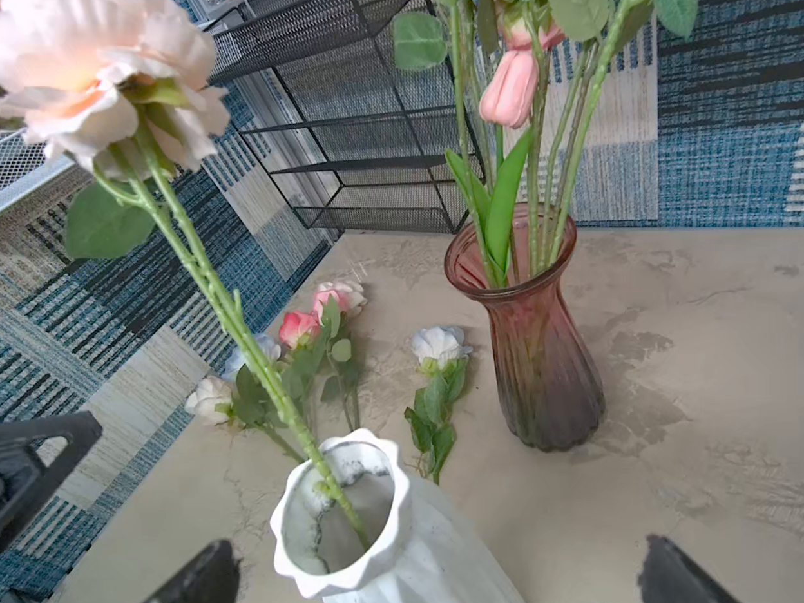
**If the robot's leftward approach in the camera view was meant to end in line with the dark red ribbed vase at [552, 399], which error did it make, overshot or stopped short?**
overshot

**If the image is cropped to the columns between its left edge and the white vase at [428, 597]'s center, is the dark red ribbed vase at [552, 399]'s center inside the crop?**
no

**When rendering a z-buffer whose values increase with distance from the camera, which has the larger value, the dark red ribbed vase at [552, 399] or the white vase at [428, 597]?**
the dark red ribbed vase

